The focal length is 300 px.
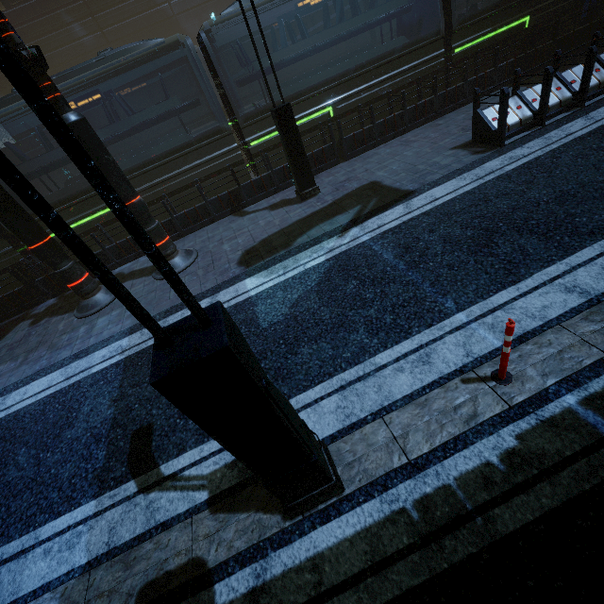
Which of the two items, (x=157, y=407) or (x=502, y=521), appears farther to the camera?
(x=157, y=407)

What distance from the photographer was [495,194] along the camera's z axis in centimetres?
624

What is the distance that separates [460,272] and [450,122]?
7.91 m

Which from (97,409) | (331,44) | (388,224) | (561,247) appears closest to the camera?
(561,247)

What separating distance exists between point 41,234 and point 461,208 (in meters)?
9.70

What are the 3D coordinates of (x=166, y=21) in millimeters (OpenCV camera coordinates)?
(-11435, -23707, 25500)

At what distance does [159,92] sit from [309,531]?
35453 millimetres

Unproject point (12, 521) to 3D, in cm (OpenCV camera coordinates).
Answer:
(-407, 309, 425)

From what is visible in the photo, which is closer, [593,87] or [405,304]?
[405,304]

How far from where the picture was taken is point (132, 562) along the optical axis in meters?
3.34

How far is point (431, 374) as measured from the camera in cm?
387

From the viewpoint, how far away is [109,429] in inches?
194

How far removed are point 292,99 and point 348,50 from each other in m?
7.62

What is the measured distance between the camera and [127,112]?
9.55 metres

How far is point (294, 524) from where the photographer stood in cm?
314

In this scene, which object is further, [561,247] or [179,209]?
[179,209]

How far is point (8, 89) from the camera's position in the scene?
974 inches

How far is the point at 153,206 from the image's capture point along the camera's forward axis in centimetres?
1080

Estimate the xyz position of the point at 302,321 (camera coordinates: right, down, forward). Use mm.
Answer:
(8, 342, 5336)

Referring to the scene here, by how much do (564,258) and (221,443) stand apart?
5340 millimetres

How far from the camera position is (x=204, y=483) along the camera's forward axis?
12.3 feet

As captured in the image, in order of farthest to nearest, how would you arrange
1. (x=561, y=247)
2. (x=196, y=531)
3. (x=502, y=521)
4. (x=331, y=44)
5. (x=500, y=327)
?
(x=331, y=44) → (x=561, y=247) → (x=500, y=327) → (x=196, y=531) → (x=502, y=521)

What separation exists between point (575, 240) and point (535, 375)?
2717 mm
